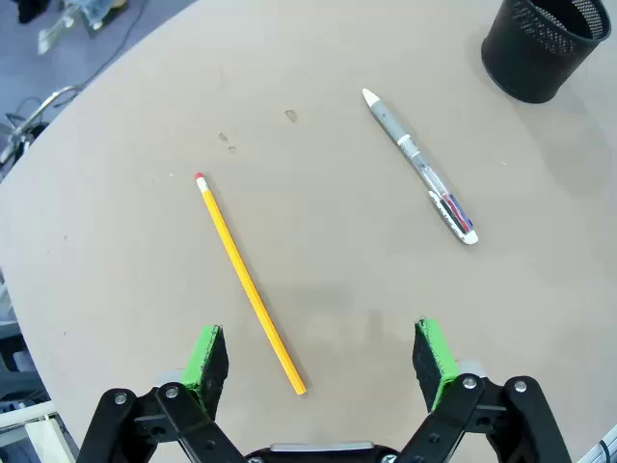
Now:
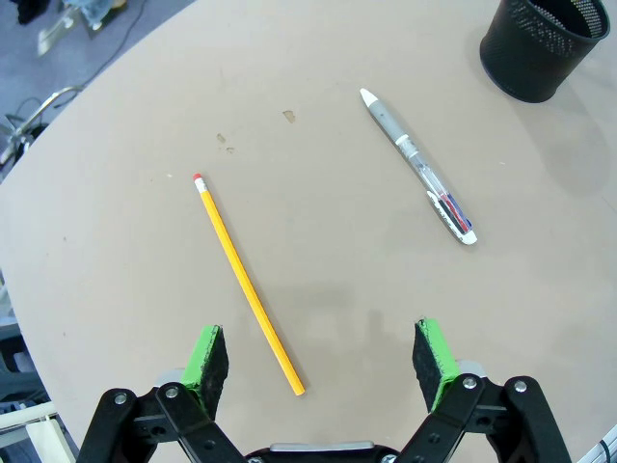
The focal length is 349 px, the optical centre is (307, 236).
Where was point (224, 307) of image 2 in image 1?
[225, 306]
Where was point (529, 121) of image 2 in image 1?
[530, 121]
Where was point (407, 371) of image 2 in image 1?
[407, 371]
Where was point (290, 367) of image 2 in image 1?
[292, 367]
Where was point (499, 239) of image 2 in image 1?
[501, 239]
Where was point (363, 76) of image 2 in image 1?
[364, 77]
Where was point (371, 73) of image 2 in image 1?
[373, 73]
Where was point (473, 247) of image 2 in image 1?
[474, 247]
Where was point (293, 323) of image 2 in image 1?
[295, 323]
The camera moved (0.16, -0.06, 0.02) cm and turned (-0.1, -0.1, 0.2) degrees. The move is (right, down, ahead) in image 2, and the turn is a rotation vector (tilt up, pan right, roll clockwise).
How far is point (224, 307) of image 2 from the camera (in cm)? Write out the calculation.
Same point in image 1: (225, 306)
Lens distortion: small
Without the rotation = (225, 306) rotated by (0.1, 0.1, -0.2) degrees = (226, 306)
Disparity in x = 226 - 224 = 2 px, too small to triangulate
Depth by eye ~ 25.7 cm
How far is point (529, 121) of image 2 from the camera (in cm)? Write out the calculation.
Same point in image 1: (530, 121)
Lens distortion: too large to triangulate
Depth by eye ~ 23.7 cm
